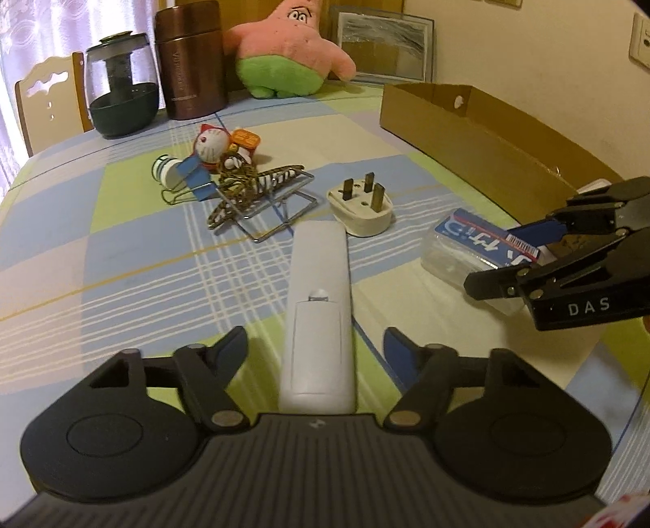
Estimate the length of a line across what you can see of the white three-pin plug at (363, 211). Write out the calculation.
True size ~ 4.9 cm
Opposite edges: (347, 179), (376, 235)
Apparent size = sqrt((376 - 347)**2 + (235 - 179)**2) = 63 px
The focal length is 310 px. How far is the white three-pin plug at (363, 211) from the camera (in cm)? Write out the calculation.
Depth = focal length * true size / apparent size = 310 * 4.9 / 63 = 24.1 cm
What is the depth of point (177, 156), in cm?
32.8
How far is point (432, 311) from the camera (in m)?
0.187
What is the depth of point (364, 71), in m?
0.530
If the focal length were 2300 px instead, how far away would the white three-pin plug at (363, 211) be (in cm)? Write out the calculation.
Depth = focal length * true size / apparent size = 2300 * 4.9 / 63 = 178.9 cm
